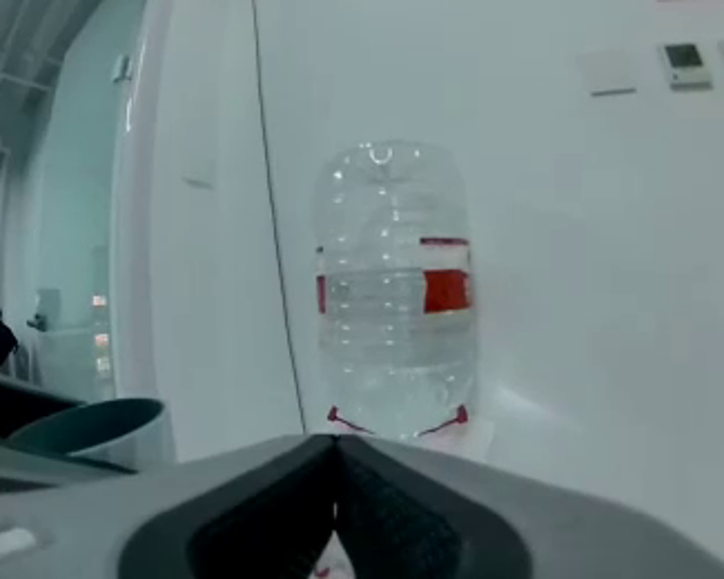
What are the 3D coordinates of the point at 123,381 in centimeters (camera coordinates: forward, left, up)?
(69.8, 57.6, -23.5)

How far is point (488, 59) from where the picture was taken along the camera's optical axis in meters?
0.583

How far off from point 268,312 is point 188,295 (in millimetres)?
240

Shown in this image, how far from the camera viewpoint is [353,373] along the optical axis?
47.9 cm

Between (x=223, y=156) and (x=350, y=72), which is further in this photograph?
(x=223, y=156)

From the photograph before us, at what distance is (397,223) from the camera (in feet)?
1.485

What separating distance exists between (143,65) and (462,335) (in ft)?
3.417

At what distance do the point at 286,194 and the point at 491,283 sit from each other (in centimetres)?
52.9

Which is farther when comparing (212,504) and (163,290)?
(163,290)

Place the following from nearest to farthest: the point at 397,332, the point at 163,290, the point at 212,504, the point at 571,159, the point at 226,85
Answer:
the point at 212,504 < the point at 397,332 < the point at 571,159 < the point at 163,290 < the point at 226,85

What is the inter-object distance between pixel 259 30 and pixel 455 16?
24.49 inches

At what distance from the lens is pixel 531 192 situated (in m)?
0.577

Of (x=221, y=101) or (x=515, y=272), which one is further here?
(x=221, y=101)

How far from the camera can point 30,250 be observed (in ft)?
6.866

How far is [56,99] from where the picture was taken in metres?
1.099

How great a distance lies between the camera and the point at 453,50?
0.613 m

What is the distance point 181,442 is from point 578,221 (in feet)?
3.481

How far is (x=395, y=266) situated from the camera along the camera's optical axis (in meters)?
0.449

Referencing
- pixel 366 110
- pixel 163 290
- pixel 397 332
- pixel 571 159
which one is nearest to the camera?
pixel 397 332

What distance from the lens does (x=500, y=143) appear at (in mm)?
593

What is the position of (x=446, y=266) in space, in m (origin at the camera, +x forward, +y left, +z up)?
(0.459, -0.118, 0.032)

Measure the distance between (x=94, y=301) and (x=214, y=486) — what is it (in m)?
0.987

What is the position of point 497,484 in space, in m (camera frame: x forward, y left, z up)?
(0.076, -0.034, -0.049)
